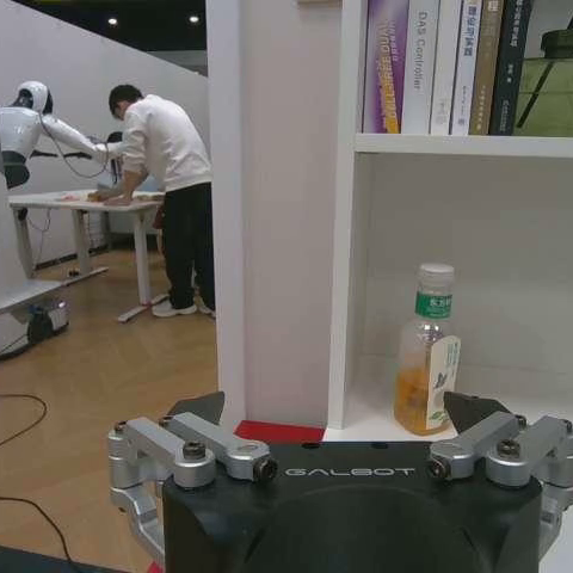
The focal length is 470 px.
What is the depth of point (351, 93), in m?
0.464
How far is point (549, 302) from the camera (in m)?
0.712
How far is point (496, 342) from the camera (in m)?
0.746
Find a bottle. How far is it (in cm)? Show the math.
Pixel: (430, 349)
Edges: (400, 346), (459, 352)
Span in the image = √((459 − 400)² + (352 − 346)²) = 59 px
True span ≈ 6.7 cm
Distance = focal length × true span ÷ span in the image = 470 × 6.7 ÷ 59 = 53.4 cm
